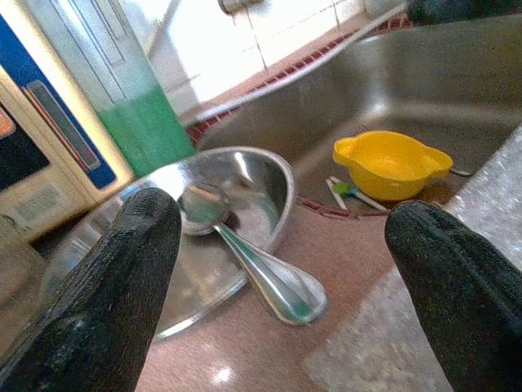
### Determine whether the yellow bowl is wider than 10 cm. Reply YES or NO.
YES.

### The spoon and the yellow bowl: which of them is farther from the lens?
yellow bowl

